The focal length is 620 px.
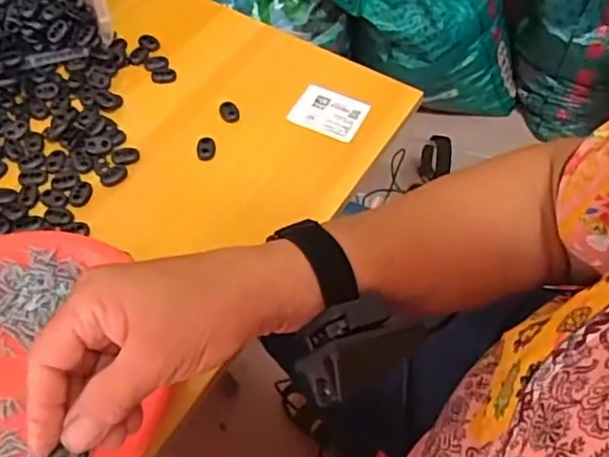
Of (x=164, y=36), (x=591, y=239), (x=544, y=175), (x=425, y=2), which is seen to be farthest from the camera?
(x=425, y=2)

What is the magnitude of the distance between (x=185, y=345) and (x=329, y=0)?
2.917 feet

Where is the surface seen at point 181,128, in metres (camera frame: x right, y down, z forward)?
(-0.103, -0.084, 0.518)

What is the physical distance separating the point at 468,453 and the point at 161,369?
0.155m

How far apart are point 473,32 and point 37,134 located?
31.04 inches

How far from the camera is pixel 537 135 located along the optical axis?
1.206 m

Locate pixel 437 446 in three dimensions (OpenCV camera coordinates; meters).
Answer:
(0.071, 0.117, 0.332)

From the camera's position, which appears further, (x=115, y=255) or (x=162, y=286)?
(x=115, y=255)

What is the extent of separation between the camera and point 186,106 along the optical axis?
21.10 inches

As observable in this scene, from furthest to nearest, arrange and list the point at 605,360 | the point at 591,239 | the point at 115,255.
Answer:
the point at 115,255 → the point at 591,239 → the point at 605,360

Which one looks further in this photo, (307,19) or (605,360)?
(307,19)

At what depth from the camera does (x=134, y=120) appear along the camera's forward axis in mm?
519

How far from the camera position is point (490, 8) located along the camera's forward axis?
1.068 meters

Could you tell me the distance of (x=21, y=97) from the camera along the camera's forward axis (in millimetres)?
526

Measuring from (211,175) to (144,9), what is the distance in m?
0.208

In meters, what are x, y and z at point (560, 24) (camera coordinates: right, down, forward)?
(0.432, -0.344, 1.036)

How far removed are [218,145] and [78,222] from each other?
4.92 inches

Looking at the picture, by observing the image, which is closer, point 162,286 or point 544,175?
point 162,286

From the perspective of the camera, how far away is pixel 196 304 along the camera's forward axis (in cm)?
28.7

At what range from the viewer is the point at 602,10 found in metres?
1.003

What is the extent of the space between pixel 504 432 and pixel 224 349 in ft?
0.423

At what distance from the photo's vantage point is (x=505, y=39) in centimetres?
112.0

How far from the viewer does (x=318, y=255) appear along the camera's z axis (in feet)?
1.062
